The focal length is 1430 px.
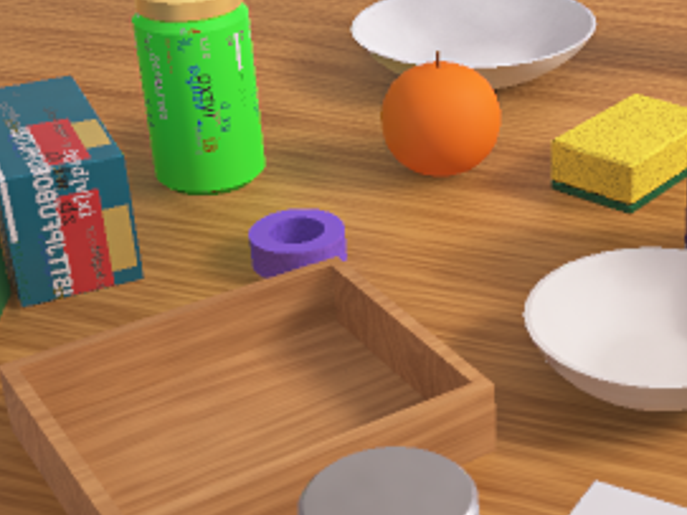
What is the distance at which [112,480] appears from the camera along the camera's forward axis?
661 mm

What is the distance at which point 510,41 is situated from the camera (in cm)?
111.0

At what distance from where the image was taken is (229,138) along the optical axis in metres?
0.90

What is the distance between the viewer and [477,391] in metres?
0.64

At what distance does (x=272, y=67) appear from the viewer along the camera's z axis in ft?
3.62

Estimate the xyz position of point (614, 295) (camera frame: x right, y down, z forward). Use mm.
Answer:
(142, 20, 740)

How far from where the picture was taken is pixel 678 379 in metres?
0.69

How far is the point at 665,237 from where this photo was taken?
2.711ft

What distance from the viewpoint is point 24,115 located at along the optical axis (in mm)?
848

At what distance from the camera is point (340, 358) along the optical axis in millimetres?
733

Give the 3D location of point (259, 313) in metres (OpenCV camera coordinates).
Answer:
(-0.042, 0.028, 0.741)
